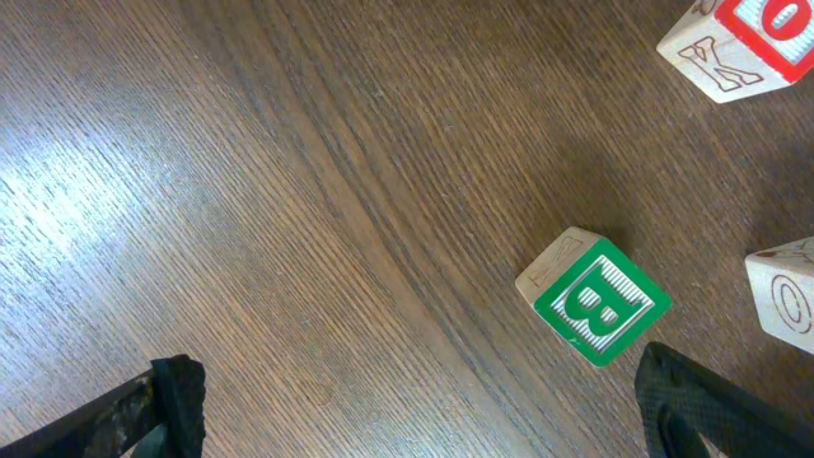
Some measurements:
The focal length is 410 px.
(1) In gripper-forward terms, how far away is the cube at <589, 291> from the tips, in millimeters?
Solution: 60 mm
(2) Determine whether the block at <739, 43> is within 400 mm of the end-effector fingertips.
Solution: Yes
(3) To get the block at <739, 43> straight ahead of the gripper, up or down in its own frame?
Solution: Up
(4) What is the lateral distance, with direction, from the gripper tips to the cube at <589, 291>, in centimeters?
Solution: 7.0 cm right
